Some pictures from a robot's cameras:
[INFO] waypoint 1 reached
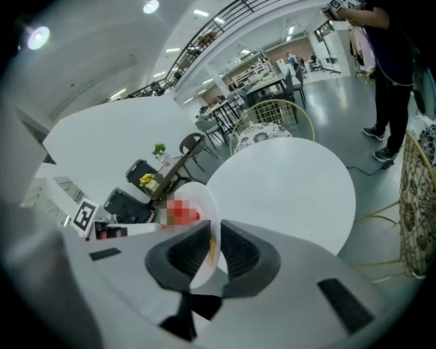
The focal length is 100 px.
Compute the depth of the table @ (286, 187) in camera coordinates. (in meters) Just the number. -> 0.25
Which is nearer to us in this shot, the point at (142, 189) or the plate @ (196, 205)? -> plate @ (196, 205)
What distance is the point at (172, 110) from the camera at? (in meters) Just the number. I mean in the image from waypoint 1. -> 2.99
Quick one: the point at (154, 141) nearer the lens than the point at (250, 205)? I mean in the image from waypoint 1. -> no
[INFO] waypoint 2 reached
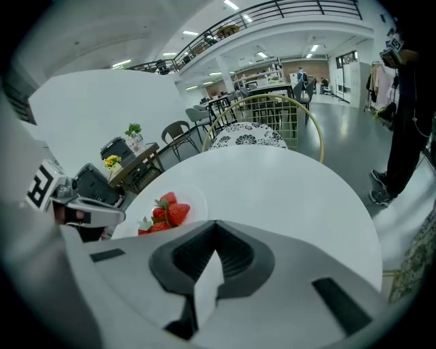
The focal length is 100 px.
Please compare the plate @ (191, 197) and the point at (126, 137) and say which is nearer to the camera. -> plate @ (191, 197)
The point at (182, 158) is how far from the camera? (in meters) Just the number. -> 2.01
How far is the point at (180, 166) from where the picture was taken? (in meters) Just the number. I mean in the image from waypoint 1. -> 1.20
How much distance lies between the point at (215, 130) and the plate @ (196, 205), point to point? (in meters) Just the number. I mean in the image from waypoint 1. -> 2.15
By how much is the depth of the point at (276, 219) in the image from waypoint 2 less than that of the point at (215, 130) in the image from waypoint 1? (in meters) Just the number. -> 1.97
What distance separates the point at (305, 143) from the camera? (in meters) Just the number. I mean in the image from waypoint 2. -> 1.12
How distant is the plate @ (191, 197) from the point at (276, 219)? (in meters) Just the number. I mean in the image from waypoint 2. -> 0.15
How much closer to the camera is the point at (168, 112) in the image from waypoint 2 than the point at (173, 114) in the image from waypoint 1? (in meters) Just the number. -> 0.40
